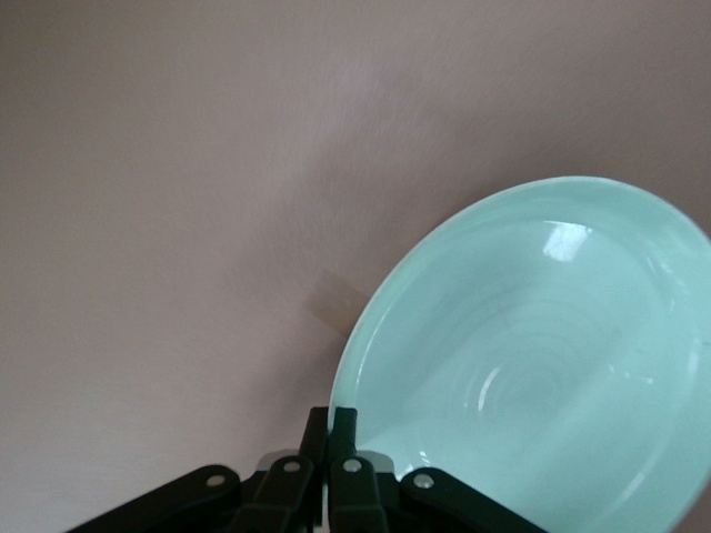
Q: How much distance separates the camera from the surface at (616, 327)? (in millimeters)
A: 185
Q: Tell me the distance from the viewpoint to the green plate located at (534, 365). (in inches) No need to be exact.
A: 7
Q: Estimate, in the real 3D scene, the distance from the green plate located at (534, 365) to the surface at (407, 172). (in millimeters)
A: 101
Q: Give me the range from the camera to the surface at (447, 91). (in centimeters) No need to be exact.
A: 17
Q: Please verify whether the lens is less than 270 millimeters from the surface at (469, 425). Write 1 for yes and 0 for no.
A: 1
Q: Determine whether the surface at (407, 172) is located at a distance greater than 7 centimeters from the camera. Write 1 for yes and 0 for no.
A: 1
